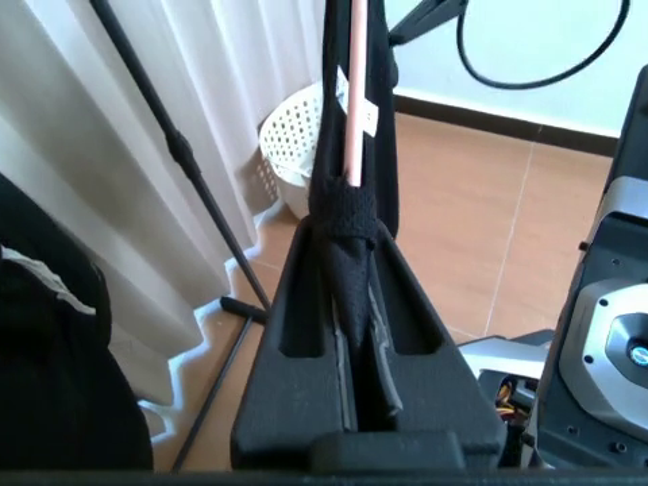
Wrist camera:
How far into the scene is the point at (432, 97), counting from the camera? (Unit: m) 1.7 m
How much more remote from the camera is the point at (197, 299) than the point at (70, 421)? (Unit: m) 0.8 m
whats closer to the camera the point at (272, 247) or the point at (181, 276) the point at (181, 276)
